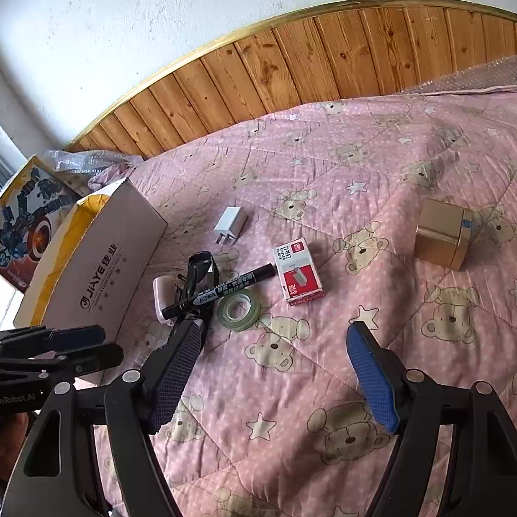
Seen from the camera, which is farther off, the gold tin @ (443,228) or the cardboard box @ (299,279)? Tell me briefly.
It's the cardboard box.

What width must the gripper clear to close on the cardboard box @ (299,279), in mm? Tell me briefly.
The cardboard box @ (299,279): about 36 mm.

